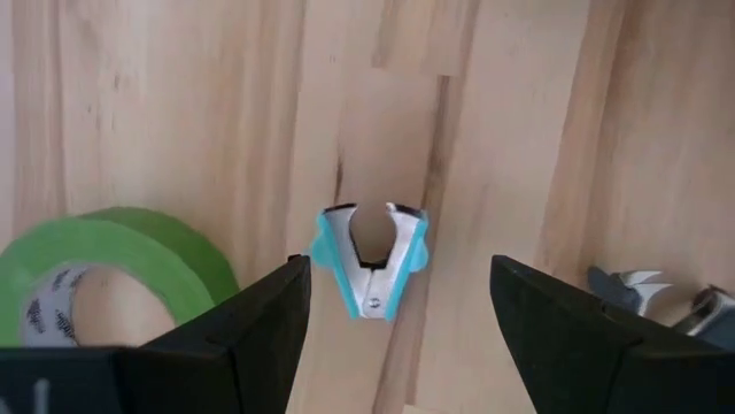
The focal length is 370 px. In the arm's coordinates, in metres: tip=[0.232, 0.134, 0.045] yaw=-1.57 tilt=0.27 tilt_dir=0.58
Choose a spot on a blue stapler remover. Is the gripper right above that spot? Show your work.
Blue stapler remover: at (374, 294)
Where the gripper would land: (411, 248)
Offset right in the picture ≈ -0.016 m
Offset up in the picture ≈ -0.024 m
Picture right, in the arm's axes = (cos(yaw), sin(yaw)) = (cos(-1.57), sin(-1.57)) = (0.001, -1.000)
Picture up, in the arm's axes = (-sin(yaw), cos(yaw)) = (1.000, 0.001)
Move = offset right × picture right + offset up × picture up = -0.016 × (0.001, -1.000) + (-0.024) × (1.000, 0.001) = (-0.024, 0.016) m
Goal = tip + move = (0.232, 0.134) + (-0.024, 0.016) = (0.208, 0.150) m
Distance to move = √((-0.024)² + 0.016²) = 0.029 m
Lined up (within 0.02 m)? 0.029 ≥ 0.02, so no
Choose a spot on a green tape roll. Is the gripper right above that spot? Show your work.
Green tape roll: at (103, 276)
Where the gripper would land: (411, 248)
Offset right in the picture ≈ -0.157 m
Offset up in the picture ≈ -0.024 m
Picture right, in the arm's axes = (cos(yaw), sin(yaw)) = (cos(-1.57), sin(-1.57)) = (0.001, -1.000)
Picture up, in the arm's axes = (-sin(yaw), cos(yaw)) = (1.000, 0.001)
Move = offset right × picture right + offset up × picture up = -0.157 × (0.001, -1.000) + (-0.024) × (1.000, 0.001) = (-0.024, 0.157) m
Goal = tip + move = (0.232, 0.134) + (-0.024, 0.157) = (0.208, 0.291) m
Distance to move = √((-0.024)² + 0.157²) = 0.159 m
Lined up (within 0.02 m)? 0.159 ≥ 0.02, so no
